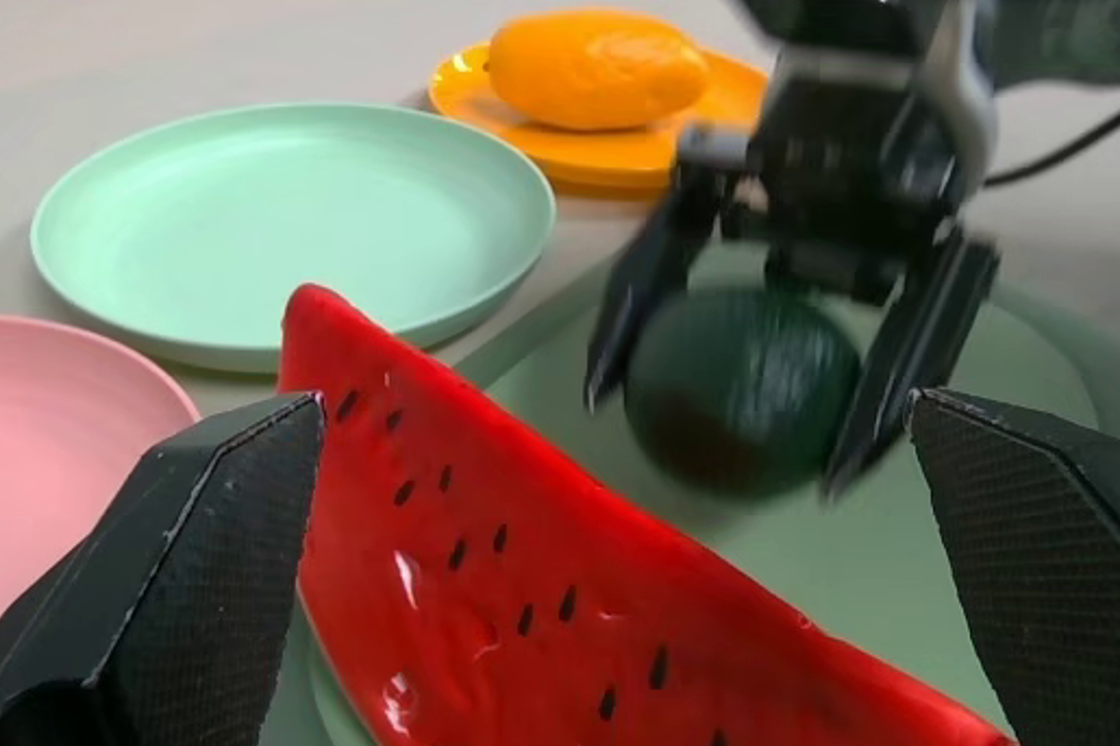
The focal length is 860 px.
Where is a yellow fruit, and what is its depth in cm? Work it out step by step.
Position in the image: (599, 66)
Edges: (486, 70), (710, 70)
Apparent size = 710 - 486 = 224 px
Actual size ≈ 11.2 cm
Distance from the camera = focal length · actual size / apparent size = 860 · 11.2 / 224 = 43.0 cm
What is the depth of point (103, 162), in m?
0.364
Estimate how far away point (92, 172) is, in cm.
35.9
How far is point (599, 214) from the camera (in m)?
0.382
